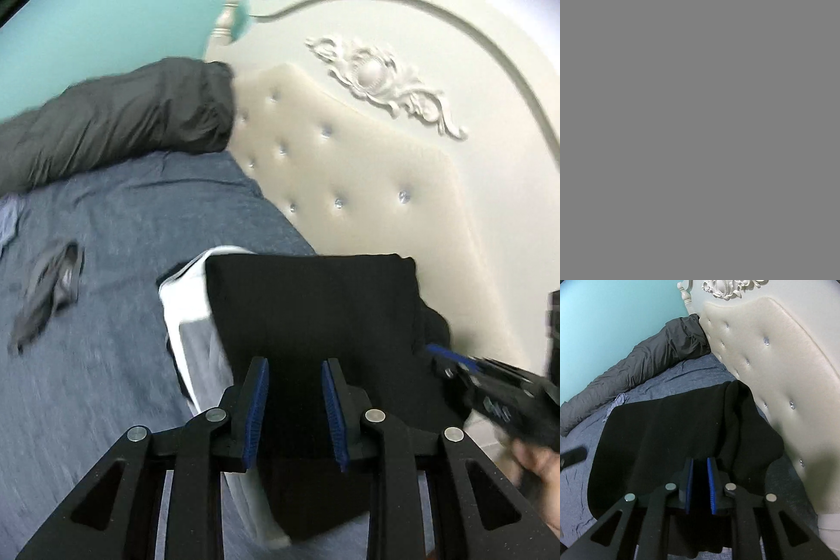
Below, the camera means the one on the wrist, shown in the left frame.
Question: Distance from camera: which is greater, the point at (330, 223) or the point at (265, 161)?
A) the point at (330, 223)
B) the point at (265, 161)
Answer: B) the point at (265, 161)

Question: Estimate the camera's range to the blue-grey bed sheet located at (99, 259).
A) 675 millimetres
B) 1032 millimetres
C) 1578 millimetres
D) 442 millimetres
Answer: D) 442 millimetres

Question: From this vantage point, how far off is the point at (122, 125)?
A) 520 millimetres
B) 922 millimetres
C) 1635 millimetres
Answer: A) 520 millimetres

